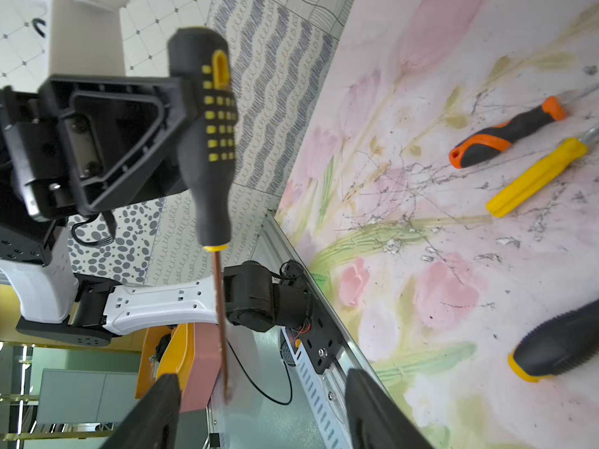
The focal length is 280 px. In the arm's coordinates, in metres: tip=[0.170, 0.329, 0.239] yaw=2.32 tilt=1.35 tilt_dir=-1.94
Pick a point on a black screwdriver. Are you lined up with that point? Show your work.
Black screwdriver: pixel (206, 165)
Going straight down, the gripper lands at: (582, 412)
Error right in the picture: about 0.005 m, after correcting for the viewing angle (in raw pixels, the point is left of the landing spot)
Error up in the picture: about 0.082 m
Picture right, in the arm's axes = (cos(yaw), sin(yaw)) = (cos(2.32), sin(2.32)) = (-0.681, 0.732)
Picture up, in the arm's axes = (-sin(yaw), cos(yaw)) = (-0.732, -0.681)
Move = error right * picture right + error up * picture up = 0.005 * (-0.681, 0.732) + 0.082 * (-0.732, -0.681) = (-0.063, -0.052) m
Goal = tip + move = (0.170, 0.329) + (-0.063, -0.052) = (0.107, 0.277) m
Length of the move = sqrt((-0.063)^2 + (-0.052)^2) = 0.082 m
Lined up (within 0.02 m)? 0.082 >= 0.02, so no
